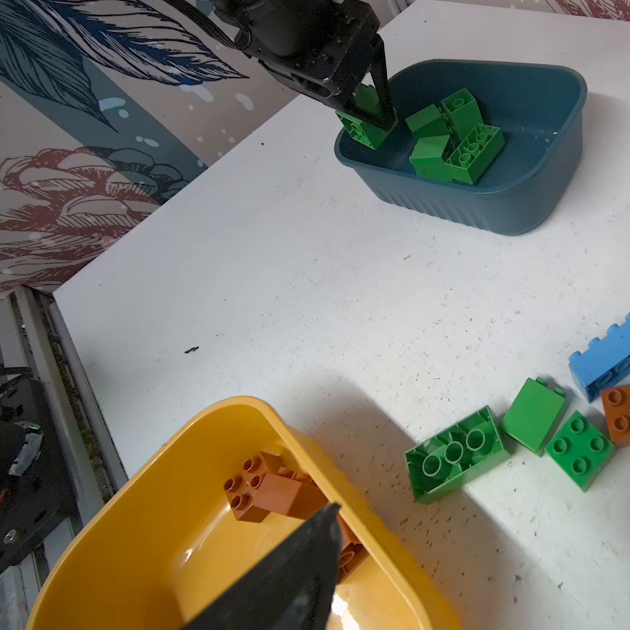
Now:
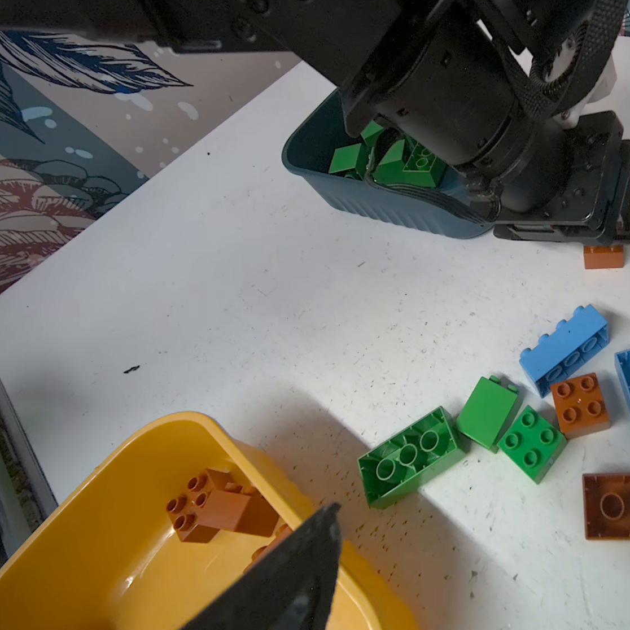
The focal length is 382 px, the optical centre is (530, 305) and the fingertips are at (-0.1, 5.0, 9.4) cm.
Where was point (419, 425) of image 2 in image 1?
[465, 423]
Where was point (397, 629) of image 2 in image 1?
[444, 626]
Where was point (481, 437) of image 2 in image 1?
[526, 439]
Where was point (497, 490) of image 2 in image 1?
[542, 494]
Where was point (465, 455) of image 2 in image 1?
[510, 457]
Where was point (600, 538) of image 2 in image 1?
out of view
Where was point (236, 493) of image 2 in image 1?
[288, 478]
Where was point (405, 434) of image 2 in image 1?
[451, 432]
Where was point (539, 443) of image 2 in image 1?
[589, 451]
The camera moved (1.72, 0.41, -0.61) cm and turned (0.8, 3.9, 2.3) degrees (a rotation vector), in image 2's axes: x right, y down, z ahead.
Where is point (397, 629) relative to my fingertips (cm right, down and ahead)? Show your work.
In image 1: (444, 626)
Lens distortion: small
Corrected for the turn = (444, 626) rotated by (-0.8, -3.9, -2.3) degrees = (429, 645)
Disparity in x = 429 - 397 = 32 px
Pixels from centre = 429 - 530 = -101 px
Depth = (focal length · move right - pixels from centre · move ahead) / disparity = (382 · 1.72 - (-101) · (-0.61)) / 32 = (657.04 - 61.61) / 32 = 595.43 / 32 = 18.6 cm
Right of the camera ≈ -6.5 cm
Down from the camera ≈ 14.8 cm
Offset = (right, down, depth) - fingertips = (-6.5, 14.8, 18.6) - (-0.1, 5.0, 9.4) = (-6.4, 9.8, 9.2) cm
If I closed now, would that point be between the fingertips? no
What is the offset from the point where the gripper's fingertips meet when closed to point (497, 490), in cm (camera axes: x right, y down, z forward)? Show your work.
In image 1: (542, 494)
Lens distortion: small
Corrected for the turn = (542, 494) rotated by (-0.8, -3.9, -2.3) degrees = (524, 500)
Disparity in x = 524 - 497 = 27 px
Pixels from centre = 524 - 530 = -6 px
Depth = (focal length · move right - pixels from centre · move ahead) / disparity = (382 · 1.72 - (-6) · (-0.61)) / 27 = (657.04 - 3.66) / 27 = 653.38 / 27 = 24.2 cm
Right of the camera ≈ -2.1 cm
Down from the camera ≈ 11.0 cm
Offset = (right, down, depth) - fingertips = (-2.1, 11.0, 24.2) - (-0.1, 5.0, 9.4) = (-2.0, 6.0, 14.8) cm
If I closed now, would that point be between the fingertips? no
